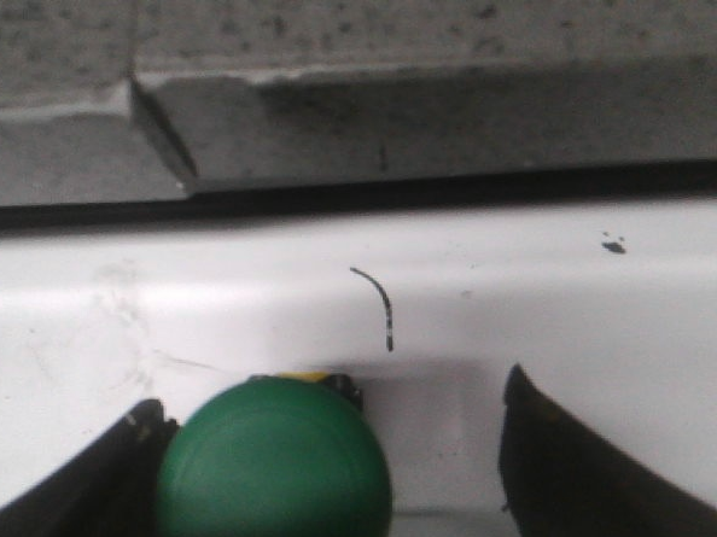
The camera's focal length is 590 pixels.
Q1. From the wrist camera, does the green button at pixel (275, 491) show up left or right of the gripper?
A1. Left

